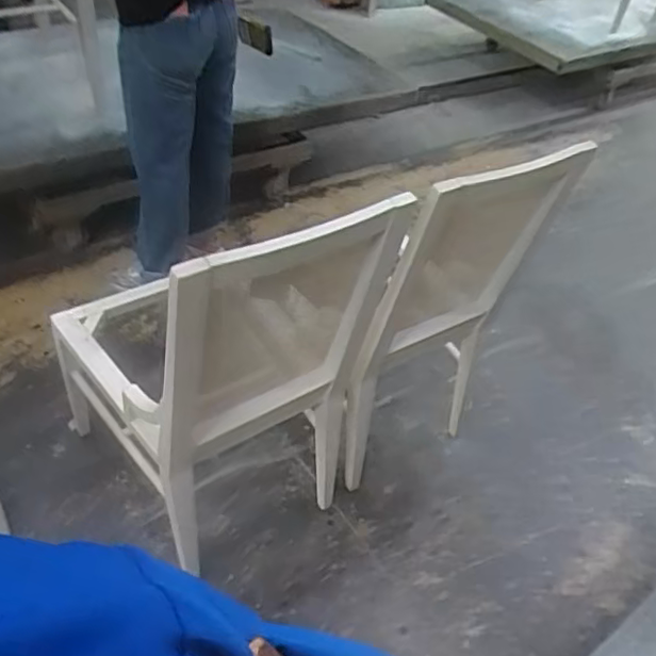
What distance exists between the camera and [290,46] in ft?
7.919

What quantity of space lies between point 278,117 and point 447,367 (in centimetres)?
99.1

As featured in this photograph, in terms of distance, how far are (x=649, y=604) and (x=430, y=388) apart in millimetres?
908

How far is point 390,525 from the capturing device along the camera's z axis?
167.3cm

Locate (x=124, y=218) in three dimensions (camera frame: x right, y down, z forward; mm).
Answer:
(-615, -329, 2010)

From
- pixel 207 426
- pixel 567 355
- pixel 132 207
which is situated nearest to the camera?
pixel 207 426

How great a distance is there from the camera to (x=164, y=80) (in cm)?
154.3

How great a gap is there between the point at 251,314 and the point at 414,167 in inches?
54.71

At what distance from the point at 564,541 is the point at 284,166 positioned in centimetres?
154.9

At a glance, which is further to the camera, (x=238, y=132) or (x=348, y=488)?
(x=238, y=132)

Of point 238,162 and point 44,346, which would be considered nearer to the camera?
point 44,346

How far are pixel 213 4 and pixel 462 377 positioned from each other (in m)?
1.094

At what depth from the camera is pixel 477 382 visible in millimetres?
2057

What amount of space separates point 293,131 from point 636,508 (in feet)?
5.161

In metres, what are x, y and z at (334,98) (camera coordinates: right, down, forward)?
(0.023, -0.766, 2.223)

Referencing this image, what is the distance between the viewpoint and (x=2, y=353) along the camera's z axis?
186.3 centimetres

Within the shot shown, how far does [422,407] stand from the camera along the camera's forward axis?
1.965m

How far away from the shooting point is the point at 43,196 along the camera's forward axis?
1.963m

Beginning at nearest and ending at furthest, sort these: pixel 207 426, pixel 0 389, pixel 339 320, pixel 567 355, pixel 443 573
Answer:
pixel 207 426
pixel 339 320
pixel 443 573
pixel 0 389
pixel 567 355

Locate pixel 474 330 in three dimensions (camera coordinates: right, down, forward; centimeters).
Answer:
(37.3, 0.7, 169.7)

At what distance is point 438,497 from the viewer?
175.8cm

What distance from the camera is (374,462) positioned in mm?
1800

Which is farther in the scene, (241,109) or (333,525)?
(241,109)
